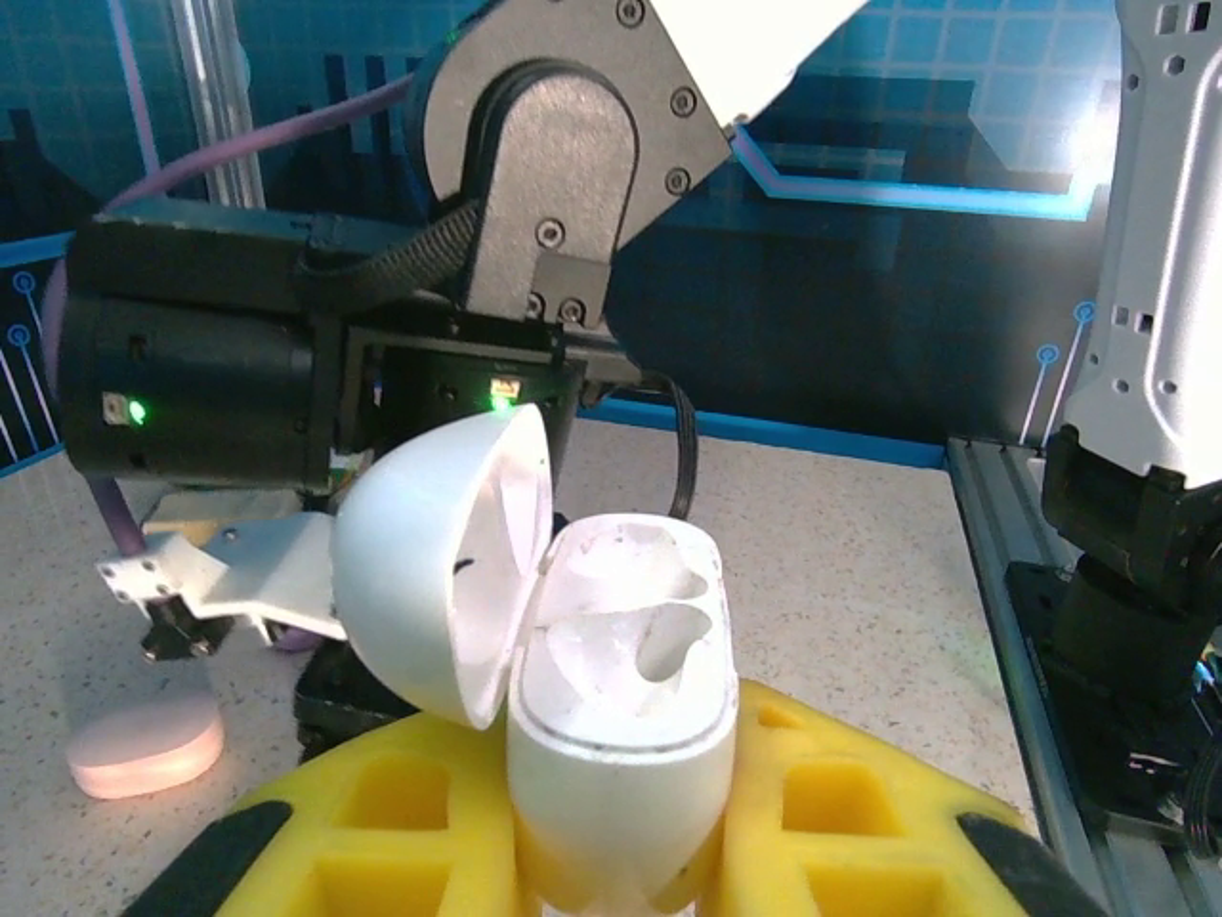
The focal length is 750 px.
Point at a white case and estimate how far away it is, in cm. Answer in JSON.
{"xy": [621, 707], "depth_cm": 5.9}
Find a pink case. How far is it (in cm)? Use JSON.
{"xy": [144, 746], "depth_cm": 31.2}
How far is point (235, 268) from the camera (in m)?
0.168
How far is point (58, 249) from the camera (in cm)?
61.5
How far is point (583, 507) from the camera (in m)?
0.549
